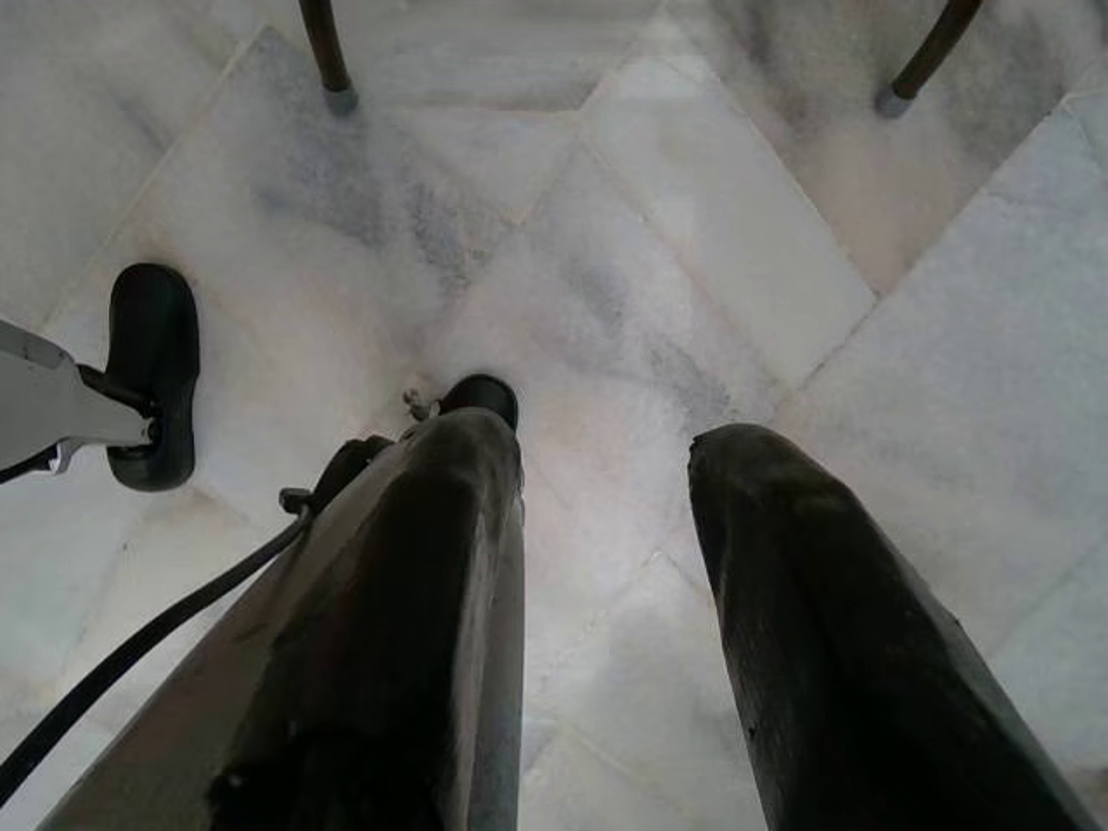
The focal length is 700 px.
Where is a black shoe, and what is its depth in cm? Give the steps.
Location: (478, 390)
Edges: (450, 390), (516, 406)
Span in pixels = √((516 − 450)² + (406 − 390)²) = 68 px
True span ≈ 6.1 cm
Depth = focal length × true span / span in pixels = 700 × 6.1 / 68 = 62.8 cm
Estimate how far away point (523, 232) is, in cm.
62.8
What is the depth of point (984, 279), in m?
0.653
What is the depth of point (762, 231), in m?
0.637
